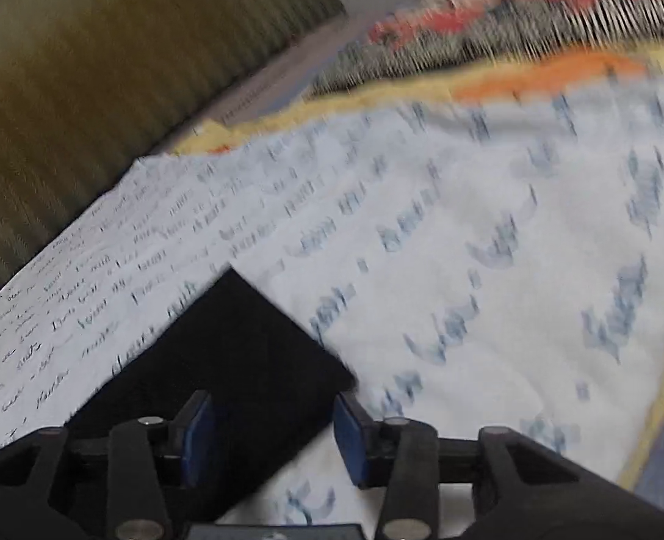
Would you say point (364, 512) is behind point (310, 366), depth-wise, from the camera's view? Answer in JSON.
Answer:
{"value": false}
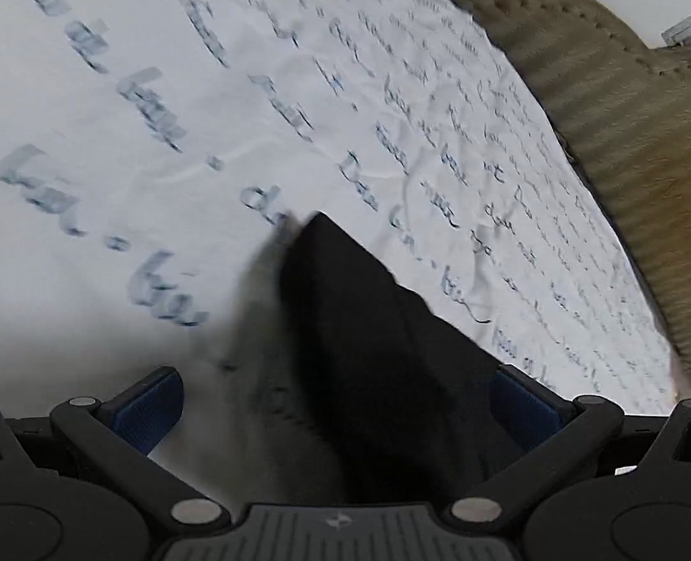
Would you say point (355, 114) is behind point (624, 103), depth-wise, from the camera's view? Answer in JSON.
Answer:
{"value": false}
